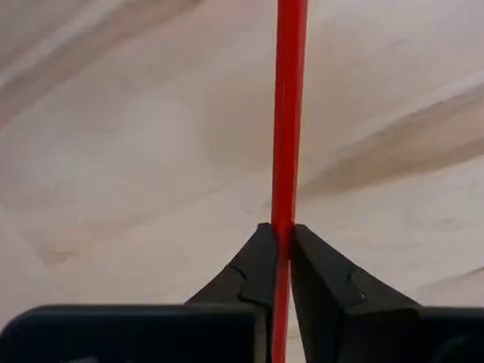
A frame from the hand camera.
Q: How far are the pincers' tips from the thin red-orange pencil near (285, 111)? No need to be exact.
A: About 4 centimeters.
